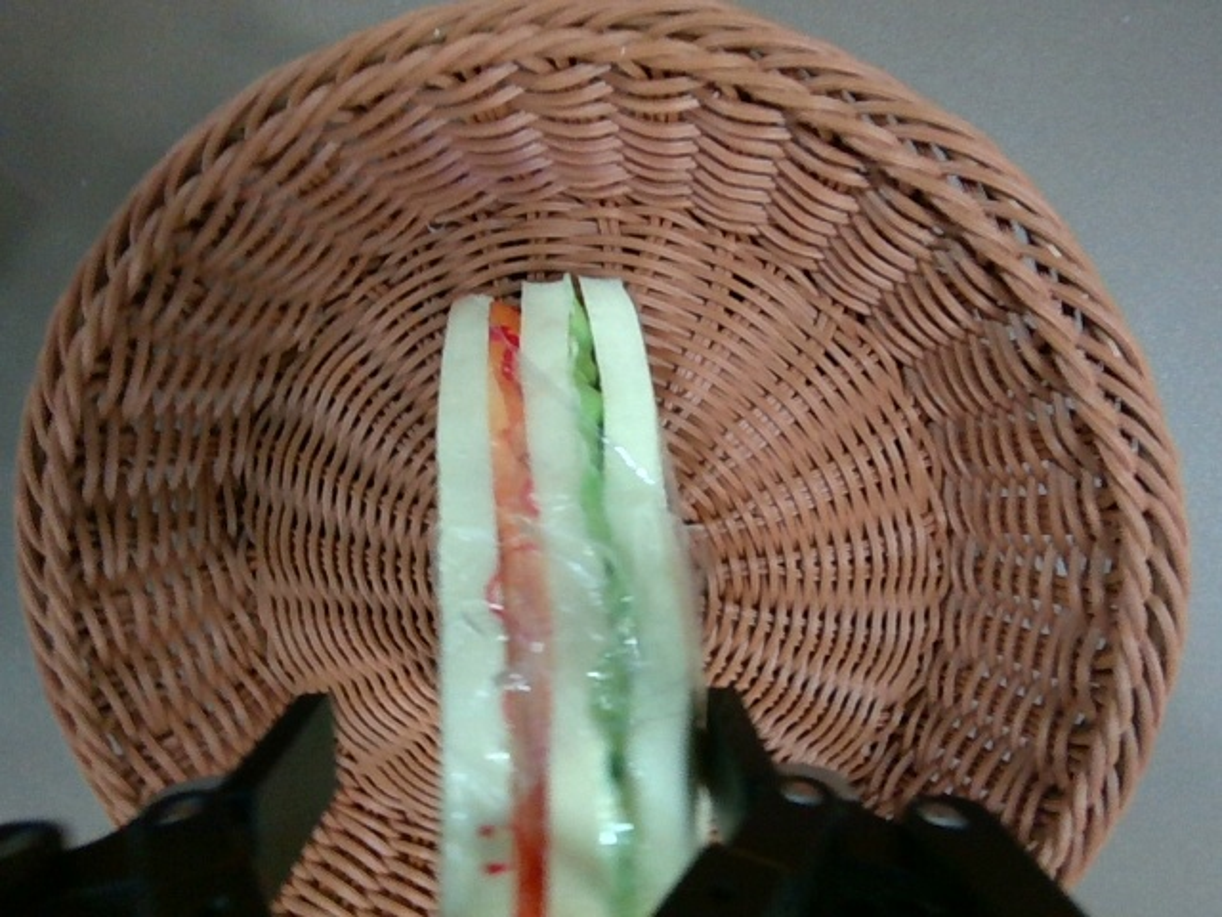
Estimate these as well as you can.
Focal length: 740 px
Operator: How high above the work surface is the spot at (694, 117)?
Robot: It's 4.6 cm up.
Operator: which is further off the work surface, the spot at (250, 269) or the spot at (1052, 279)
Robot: It's the spot at (1052, 279).
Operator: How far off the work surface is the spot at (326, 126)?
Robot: Its height is 5.2 cm.
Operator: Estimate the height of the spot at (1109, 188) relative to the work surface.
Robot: Its height is 0.0 cm.
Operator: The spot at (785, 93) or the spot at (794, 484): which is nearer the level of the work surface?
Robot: The spot at (794, 484) is lower.
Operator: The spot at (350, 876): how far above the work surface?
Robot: Its height is 3.2 cm.
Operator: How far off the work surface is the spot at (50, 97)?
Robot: It's 0.0 cm up.
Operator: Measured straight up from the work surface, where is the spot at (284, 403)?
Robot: Its height is 1.5 cm.
